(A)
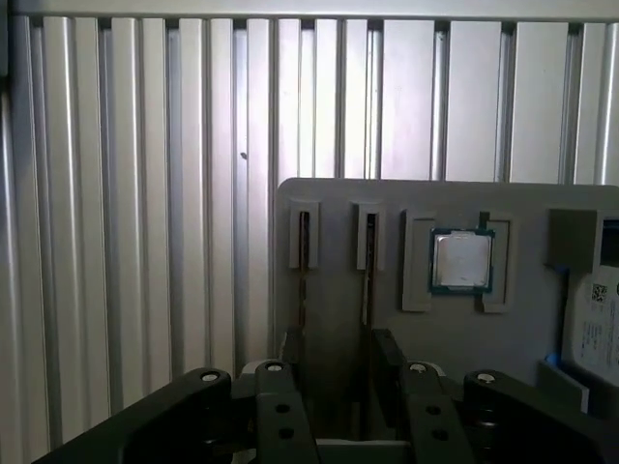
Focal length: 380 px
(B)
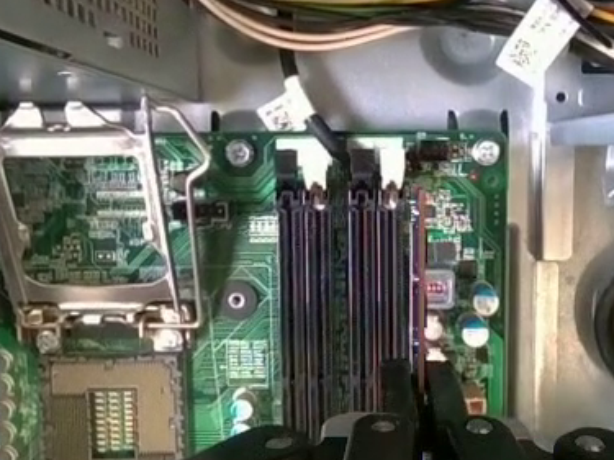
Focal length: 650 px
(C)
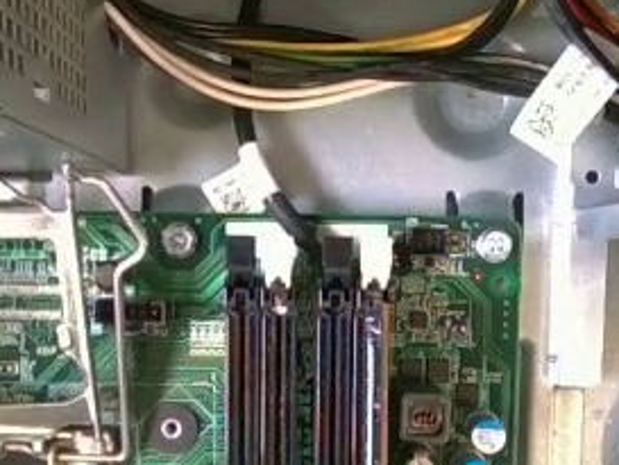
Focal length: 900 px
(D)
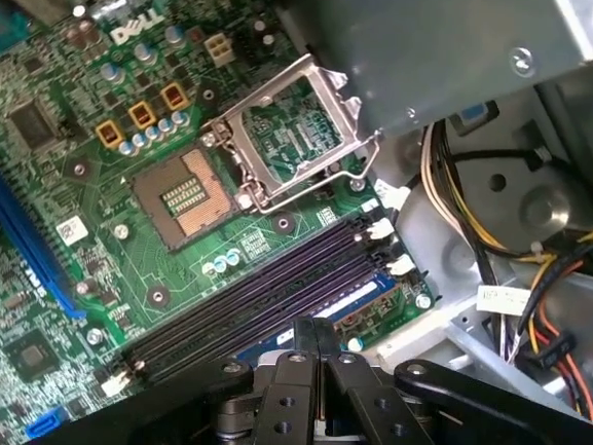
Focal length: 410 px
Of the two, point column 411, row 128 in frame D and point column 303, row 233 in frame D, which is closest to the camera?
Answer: Point column 411, row 128 in frame D.
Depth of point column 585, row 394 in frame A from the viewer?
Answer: 19.5 cm.
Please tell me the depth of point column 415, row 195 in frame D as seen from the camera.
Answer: 22.3 cm.
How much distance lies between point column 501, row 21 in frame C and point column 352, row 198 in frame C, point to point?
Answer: 5.2 cm.
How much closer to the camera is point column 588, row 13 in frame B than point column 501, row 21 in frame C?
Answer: 4.6 cm.
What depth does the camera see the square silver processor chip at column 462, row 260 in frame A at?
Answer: 21.4 cm.
